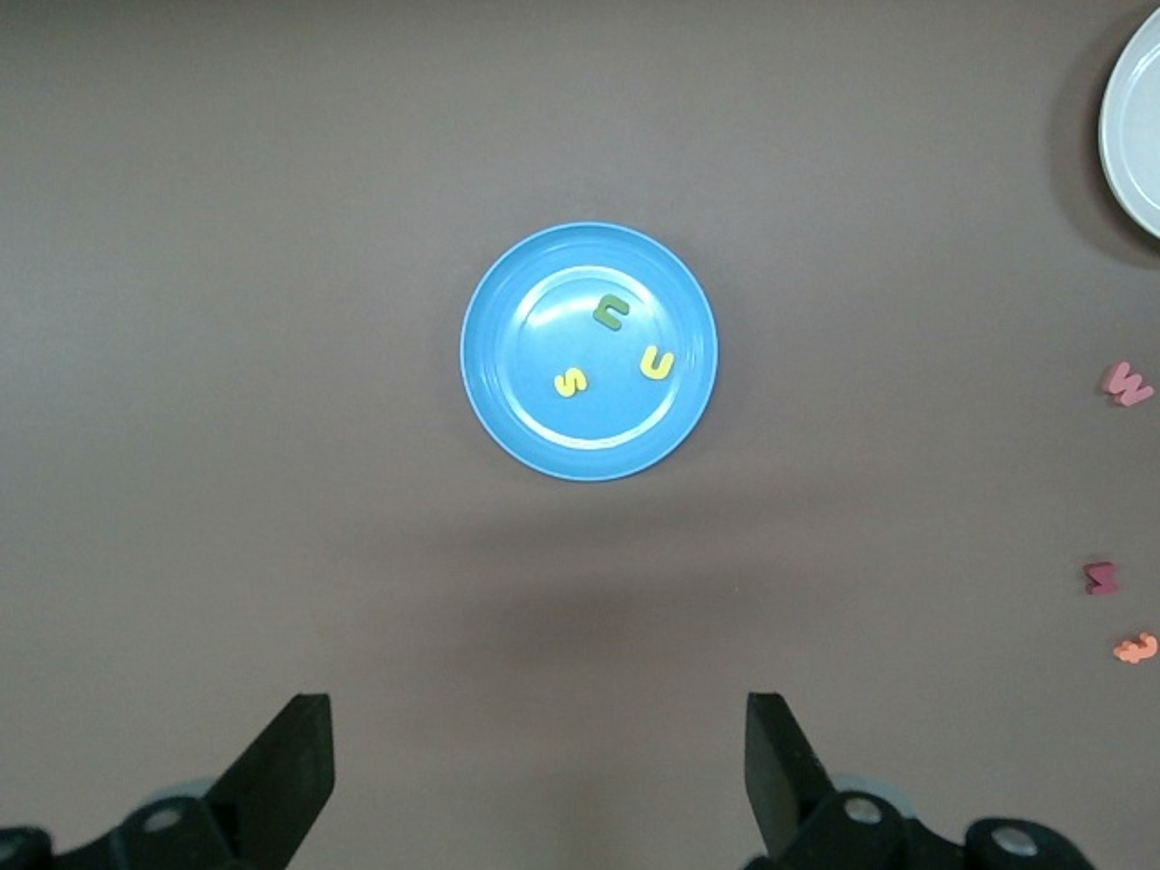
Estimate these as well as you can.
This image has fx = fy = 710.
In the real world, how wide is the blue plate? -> Roughly 19.8 cm.
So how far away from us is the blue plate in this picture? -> Estimated at 55.5 cm.
